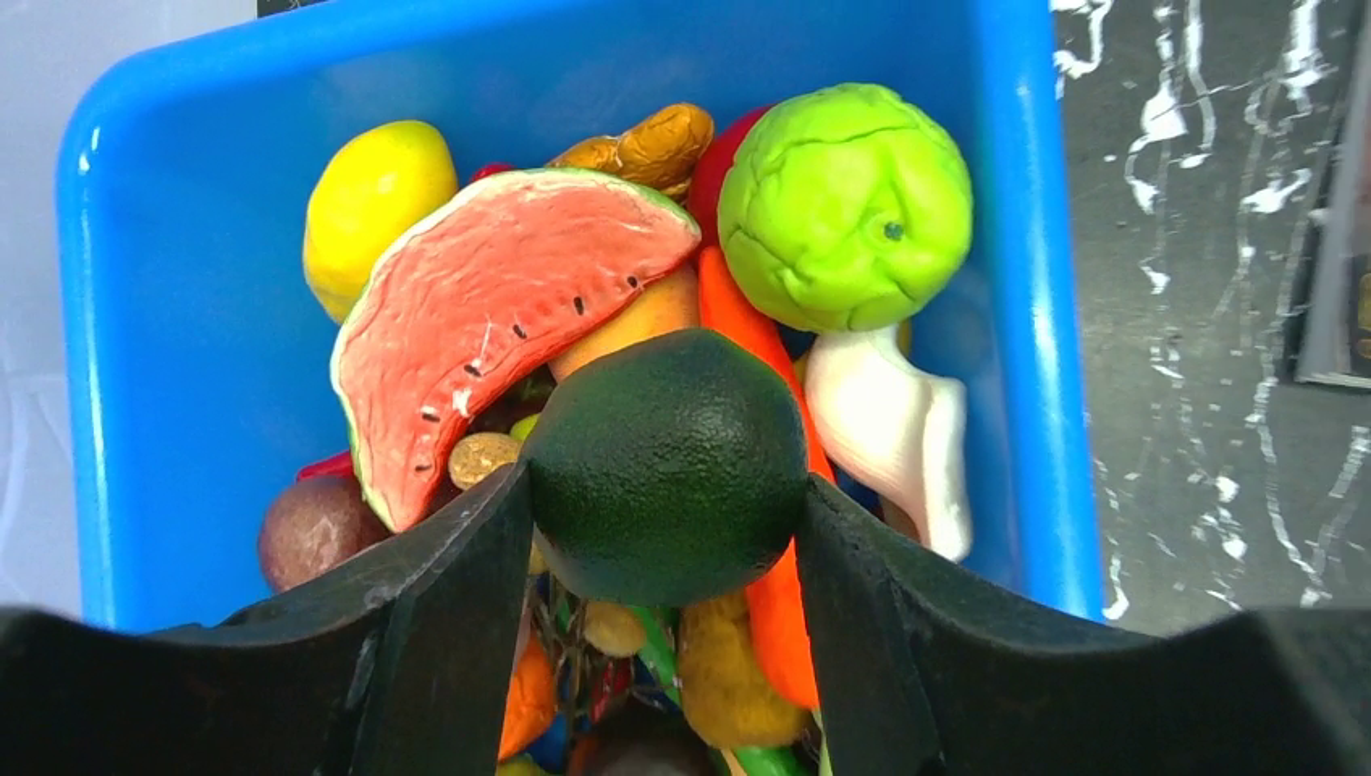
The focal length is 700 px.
**Question:** Tell me how far into the scene the watermelon slice sits, measured from the camera.
A) 22.3 cm
B) 35.7 cm
C) 14.0 cm
D) 8.7 cm
**Answer:** A

**Question:** Tell me how far into the scene the dark green round toy fruit at (666,466) sits, measured from the camera.
A) 7.6 cm
B) 12.0 cm
**Answer:** B

**Question:** Tell me how far into the scene the lemon sits, measured from the camera.
A) 109.1 cm
B) 23.7 cm
C) 50.8 cm
D) 234.0 cm
**Answer:** B

**Question:** Tell me how far into the scene the blue bin sits, measured from the camera.
A) 8.9 cm
B) 24.1 cm
C) 14.7 cm
**Answer:** B

**Question:** Tell me how far into the scene the light green fruit at (849,201) sits, measured from the camera.
A) 16.1 cm
B) 7.7 cm
**Answer:** A

**Question:** Hey, how wide's the dark green round toy fruit at (666,466)?
A) 5.4 cm
B) 3.1 cm
**Answer:** A

